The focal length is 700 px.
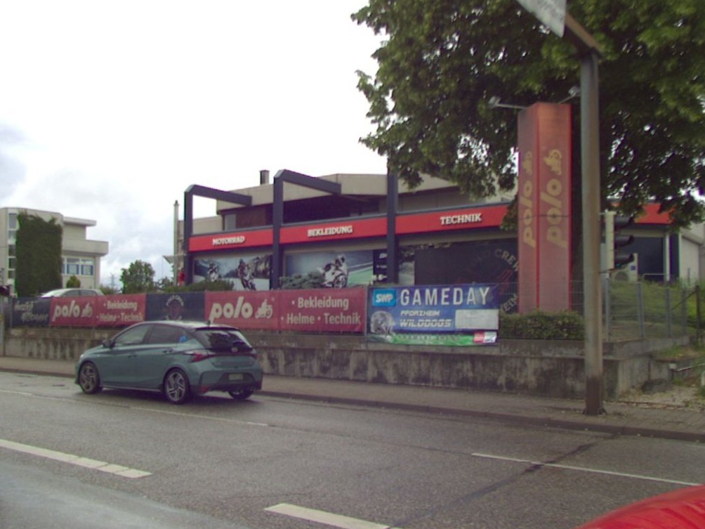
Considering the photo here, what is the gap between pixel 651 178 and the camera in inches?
766

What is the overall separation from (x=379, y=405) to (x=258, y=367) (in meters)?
2.22

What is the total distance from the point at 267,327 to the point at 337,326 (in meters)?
2.08

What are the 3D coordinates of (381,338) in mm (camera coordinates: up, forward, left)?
(-1544, 15029, -593)

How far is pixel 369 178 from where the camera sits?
143 ft

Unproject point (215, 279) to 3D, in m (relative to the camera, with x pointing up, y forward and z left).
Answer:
(-0.84, 41.07, 8.13)

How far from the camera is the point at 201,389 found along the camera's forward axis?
11316 mm

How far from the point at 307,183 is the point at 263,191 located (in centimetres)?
688

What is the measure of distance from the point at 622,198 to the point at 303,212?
30032 millimetres

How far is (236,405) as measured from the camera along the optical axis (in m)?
11.9

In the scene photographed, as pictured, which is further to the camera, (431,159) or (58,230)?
(58,230)

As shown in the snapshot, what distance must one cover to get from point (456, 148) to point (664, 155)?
6.39 metres

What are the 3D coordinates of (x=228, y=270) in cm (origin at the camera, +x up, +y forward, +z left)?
(-33, 4057, 730)

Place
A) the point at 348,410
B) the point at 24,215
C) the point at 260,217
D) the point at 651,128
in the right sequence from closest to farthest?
1. the point at 348,410
2. the point at 651,128
3. the point at 260,217
4. the point at 24,215

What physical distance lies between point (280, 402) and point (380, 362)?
10.3 ft

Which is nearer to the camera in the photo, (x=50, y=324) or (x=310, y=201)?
(x=50, y=324)

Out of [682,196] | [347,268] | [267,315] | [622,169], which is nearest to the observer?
[267,315]

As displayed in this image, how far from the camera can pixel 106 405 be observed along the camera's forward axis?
37.5 ft

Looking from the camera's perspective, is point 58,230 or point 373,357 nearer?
point 373,357

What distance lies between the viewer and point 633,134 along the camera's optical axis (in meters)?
21.1

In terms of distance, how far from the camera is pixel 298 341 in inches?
640

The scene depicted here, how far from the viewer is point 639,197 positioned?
2130 cm

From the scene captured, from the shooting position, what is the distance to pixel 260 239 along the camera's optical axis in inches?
1520
